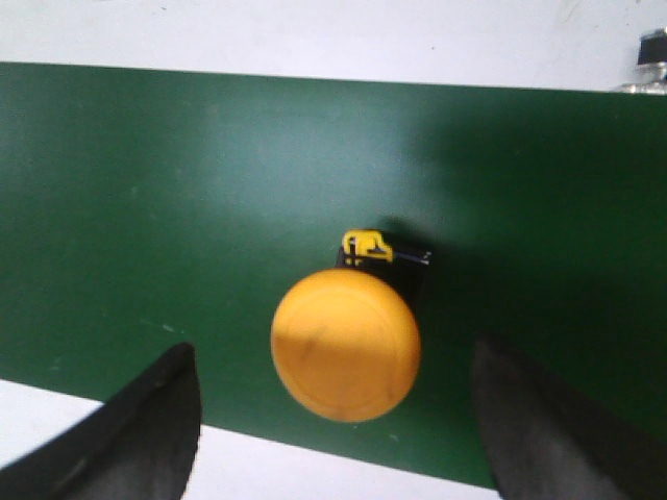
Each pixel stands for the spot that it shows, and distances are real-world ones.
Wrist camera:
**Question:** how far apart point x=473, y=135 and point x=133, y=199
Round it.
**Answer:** 14 cm

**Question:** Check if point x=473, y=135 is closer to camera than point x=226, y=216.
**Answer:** Yes

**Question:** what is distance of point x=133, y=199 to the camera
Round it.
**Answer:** 22 cm

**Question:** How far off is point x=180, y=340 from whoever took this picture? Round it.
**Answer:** 22 cm

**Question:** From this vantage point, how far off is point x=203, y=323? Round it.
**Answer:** 22 cm

